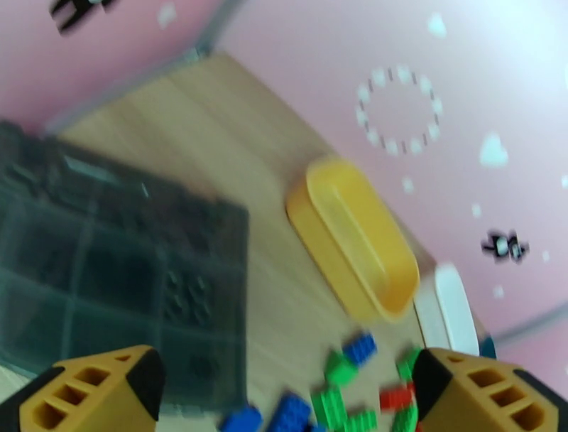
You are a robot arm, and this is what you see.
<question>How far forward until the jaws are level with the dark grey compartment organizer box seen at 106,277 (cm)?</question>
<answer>The dark grey compartment organizer box seen at 106,277: 9.2 cm.</answer>
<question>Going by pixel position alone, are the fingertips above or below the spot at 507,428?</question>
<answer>The fingertips appear above the spot at 507,428 in the picture.</answer>
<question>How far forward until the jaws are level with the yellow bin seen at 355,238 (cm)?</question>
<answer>The yellow bin seen at 355,238: 36.4 cm.</answer>
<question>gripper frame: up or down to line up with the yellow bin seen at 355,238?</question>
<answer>In gripper coordinates, the vertical direction toward the yellow bin seen at 355,238 is down.</answer>
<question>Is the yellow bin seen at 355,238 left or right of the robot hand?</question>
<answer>Right for the yellow bin seen at 355,238.</answer>
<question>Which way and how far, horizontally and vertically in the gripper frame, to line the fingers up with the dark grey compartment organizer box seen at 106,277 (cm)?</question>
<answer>In the end effector's frame, pointing the fingers straight at the dark grey compartment organizer box seen at 106,277 calls for a shift of 13.6 cm left and 3.9 cm down.</answer>
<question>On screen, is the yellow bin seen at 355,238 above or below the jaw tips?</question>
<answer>In the picture, the yellow bin seen at 355,238 is above the jaw tips.</answer>
